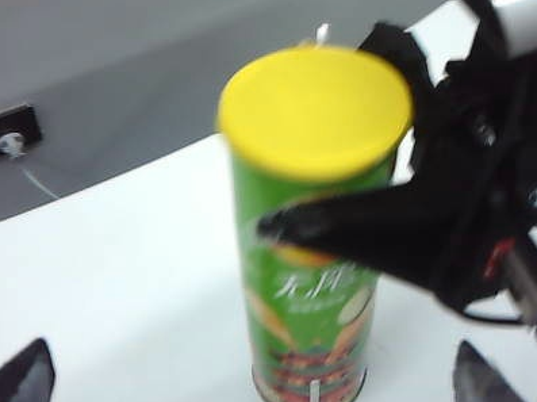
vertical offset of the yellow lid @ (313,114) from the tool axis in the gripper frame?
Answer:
2.6 centimeters down
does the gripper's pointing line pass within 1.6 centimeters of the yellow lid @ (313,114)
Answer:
Nope
